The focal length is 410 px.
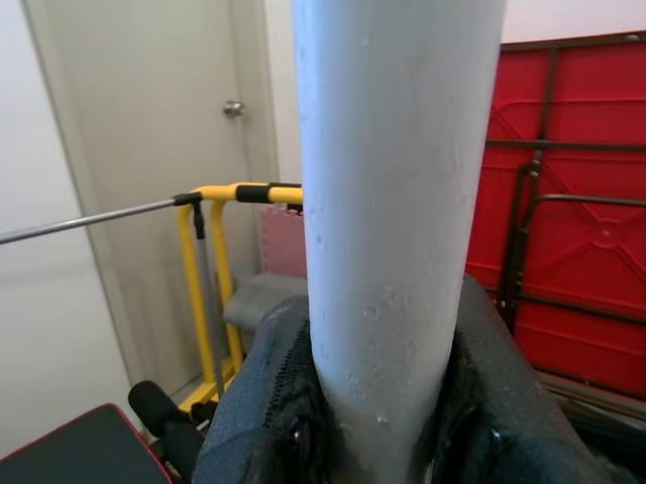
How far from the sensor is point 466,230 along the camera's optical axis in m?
0.064

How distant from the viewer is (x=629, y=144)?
84.8cm

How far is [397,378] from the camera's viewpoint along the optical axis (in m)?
0.062

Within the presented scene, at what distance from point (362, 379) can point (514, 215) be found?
101.1cm

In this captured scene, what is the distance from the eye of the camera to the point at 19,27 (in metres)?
0.821

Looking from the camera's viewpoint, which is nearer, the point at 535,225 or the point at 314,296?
the point at 314,296

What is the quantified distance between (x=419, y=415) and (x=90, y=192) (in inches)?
42.91

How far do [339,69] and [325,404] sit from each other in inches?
2.05

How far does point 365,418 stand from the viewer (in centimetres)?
6.5

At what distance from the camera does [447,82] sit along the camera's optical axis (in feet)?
0.191

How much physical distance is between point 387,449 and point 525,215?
1.020 m

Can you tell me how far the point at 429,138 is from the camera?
2.41 inches

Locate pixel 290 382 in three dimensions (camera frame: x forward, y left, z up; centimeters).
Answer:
(6.2, 0.5, -2.2)

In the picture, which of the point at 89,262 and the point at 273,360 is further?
the point at 89,262

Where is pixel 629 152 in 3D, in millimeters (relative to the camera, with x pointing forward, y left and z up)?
(852, -635, 173)

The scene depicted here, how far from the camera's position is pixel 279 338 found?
2.69 inches

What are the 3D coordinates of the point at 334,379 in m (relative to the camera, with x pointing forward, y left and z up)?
(0.063, -0.001, -0.022)

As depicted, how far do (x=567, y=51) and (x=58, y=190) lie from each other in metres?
1.153

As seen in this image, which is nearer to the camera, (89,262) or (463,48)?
(463,48)

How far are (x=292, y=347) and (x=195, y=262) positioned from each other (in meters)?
1.168

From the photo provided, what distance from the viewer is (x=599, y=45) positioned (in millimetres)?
832
